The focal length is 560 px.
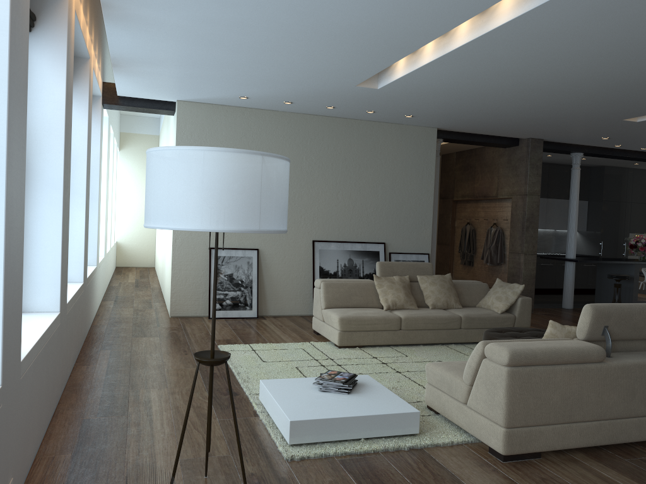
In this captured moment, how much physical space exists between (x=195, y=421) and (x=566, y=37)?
13.5 ft

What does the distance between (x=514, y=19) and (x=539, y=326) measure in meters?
5.37

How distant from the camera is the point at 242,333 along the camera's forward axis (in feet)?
22.7

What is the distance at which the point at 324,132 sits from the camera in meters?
8.33

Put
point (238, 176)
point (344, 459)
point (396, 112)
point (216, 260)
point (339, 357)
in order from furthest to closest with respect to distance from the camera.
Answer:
point (396, 112) > point (339, 357) > point (344, 459) > point (216, 260) > point (238, 176)

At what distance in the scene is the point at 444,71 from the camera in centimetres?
567

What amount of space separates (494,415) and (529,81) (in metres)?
3.85

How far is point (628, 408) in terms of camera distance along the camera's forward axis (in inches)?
145

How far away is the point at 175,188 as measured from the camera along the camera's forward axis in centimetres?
246

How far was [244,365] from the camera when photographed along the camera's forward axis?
17.5 ft

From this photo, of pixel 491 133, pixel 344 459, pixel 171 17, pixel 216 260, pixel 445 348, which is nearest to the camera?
pixel 216 260

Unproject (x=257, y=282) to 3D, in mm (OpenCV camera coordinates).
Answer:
(-936, 574, 8019)

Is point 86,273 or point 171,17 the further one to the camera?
point 86,273

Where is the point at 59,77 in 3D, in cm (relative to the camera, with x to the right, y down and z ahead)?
(-189, -118, 402)

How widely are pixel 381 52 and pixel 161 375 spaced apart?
3.53m

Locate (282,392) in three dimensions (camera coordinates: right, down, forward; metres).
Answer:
(-0.29, 1.08, 4.00)

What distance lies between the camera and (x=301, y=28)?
4.57 m

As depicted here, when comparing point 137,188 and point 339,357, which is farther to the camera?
point 137,188

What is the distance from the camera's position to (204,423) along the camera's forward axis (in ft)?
12.6

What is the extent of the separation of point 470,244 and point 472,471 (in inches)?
325

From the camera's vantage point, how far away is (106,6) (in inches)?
169

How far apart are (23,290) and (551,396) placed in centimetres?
366

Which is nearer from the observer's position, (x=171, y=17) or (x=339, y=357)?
(x=171, y=17)
